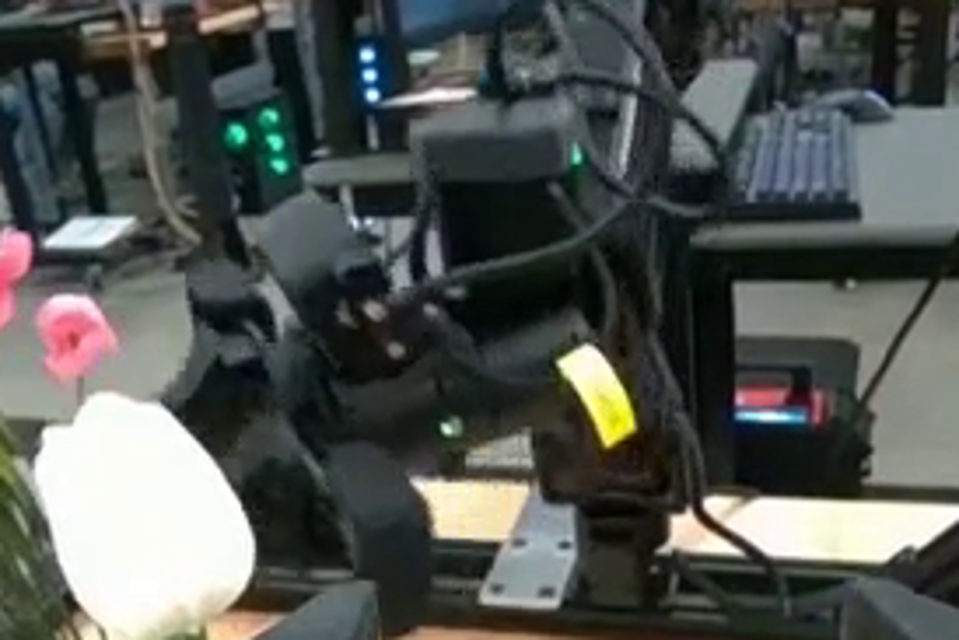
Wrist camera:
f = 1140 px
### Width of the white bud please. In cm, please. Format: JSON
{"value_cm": 3.5}

